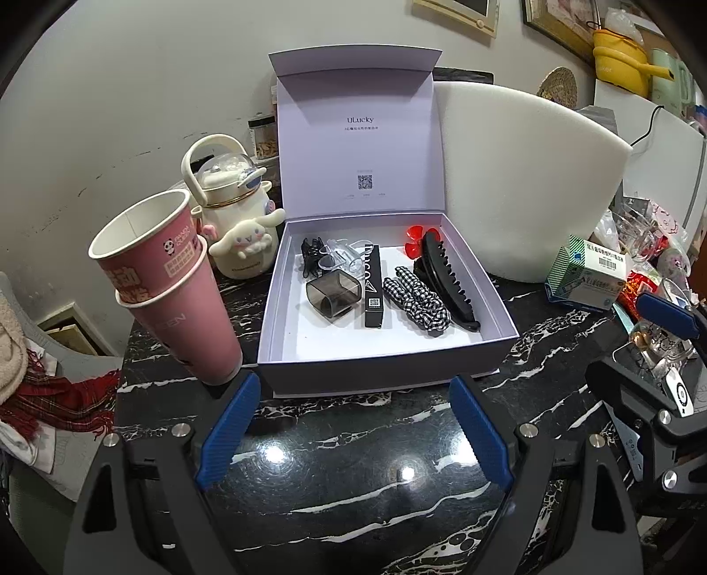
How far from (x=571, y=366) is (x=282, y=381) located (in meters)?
0.314

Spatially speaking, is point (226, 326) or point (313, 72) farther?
point (313, 72)

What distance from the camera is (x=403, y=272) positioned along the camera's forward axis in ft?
1.021

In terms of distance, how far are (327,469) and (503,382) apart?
18.6 centimetres

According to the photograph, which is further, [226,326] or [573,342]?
[573,342]

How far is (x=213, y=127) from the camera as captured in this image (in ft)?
1.317

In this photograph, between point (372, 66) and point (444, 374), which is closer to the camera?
point (444, 374)

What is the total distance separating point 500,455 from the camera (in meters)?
0.062

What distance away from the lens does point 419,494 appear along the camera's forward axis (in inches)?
6.63

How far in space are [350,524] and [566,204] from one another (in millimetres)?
396

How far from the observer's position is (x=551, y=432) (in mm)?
185

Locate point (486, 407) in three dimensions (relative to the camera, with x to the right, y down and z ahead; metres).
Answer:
(0.048, 0.038, 0.083)

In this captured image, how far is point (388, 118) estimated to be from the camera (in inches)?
12.05

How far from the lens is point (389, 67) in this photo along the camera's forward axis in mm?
276

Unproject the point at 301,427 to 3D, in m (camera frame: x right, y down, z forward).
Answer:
(-0.044, 0.112, 0.216)

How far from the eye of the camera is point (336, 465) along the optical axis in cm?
19.1

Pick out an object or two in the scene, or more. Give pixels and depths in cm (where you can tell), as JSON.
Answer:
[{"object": "checked scrunchie", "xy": [416, 301], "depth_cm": 28.3}, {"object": "smoky square clip", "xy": [334, 294], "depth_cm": 27.8}, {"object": "green-white medicine box", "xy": [587, 274]}, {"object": "long black toothed hair clip", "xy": [446, 283], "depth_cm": 28.1}, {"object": "cream cartoon bottle", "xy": [238, 212], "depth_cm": 28.2}, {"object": "open lilac gift box", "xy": [380, 367], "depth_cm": 21.1}]

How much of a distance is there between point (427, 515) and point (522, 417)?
12.7 cm
